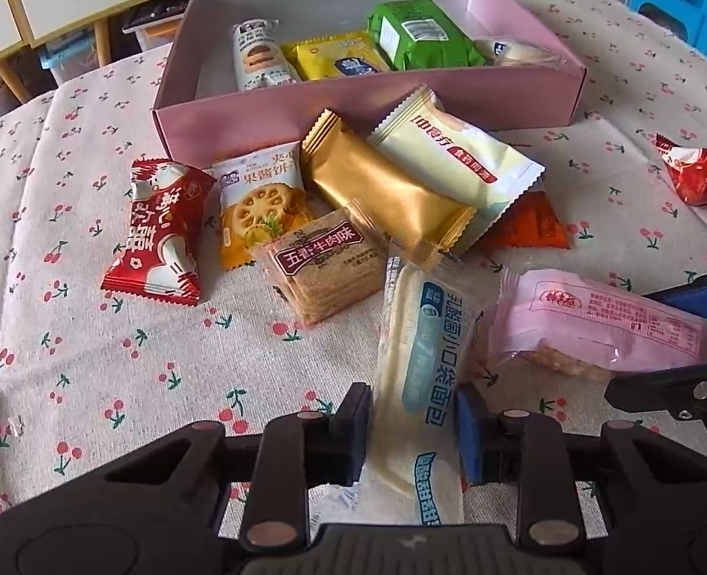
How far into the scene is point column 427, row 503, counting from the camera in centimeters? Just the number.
12.5
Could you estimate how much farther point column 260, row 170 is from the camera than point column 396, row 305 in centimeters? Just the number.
7.7
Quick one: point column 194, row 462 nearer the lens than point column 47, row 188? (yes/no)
yes
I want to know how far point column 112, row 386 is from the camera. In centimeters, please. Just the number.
18.4
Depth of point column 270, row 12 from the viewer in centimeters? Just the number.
35.4
